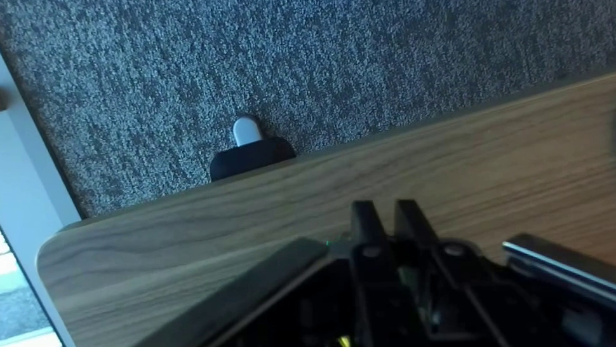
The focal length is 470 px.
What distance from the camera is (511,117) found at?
1.026 feet

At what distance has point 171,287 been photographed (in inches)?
14.01

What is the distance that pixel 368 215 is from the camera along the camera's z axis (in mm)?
156

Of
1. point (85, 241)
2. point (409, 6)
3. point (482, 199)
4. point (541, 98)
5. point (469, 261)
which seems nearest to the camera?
point (469, 261)

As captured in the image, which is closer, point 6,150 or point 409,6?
point 409,6

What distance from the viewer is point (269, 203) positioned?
13.18 inches

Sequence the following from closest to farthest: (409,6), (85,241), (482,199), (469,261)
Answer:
(469,261) < (482,199) < (85,241) < (409,6)

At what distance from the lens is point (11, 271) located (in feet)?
3.900

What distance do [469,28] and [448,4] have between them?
0.067 metres

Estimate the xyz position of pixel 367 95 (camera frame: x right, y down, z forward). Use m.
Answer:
(0.131, -0.171, 1.031)

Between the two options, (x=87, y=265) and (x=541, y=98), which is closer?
(x=541, y=98)

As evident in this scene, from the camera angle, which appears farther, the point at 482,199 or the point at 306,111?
the point at 306,111

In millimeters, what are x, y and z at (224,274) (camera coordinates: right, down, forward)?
(-63, 76, 351)

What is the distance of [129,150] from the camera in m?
1.081

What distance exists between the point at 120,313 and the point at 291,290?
1.002ft

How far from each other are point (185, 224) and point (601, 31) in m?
1.003

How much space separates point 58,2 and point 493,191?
1.011 meters

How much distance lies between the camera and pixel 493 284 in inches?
4.12

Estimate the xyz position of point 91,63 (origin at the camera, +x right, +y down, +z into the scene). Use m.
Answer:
(-0.474, -0.242, 1.028)

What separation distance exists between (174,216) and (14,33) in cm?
92.1

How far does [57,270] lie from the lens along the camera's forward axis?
0.358m

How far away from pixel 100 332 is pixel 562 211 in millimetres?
363

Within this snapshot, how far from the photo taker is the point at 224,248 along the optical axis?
1.133ft
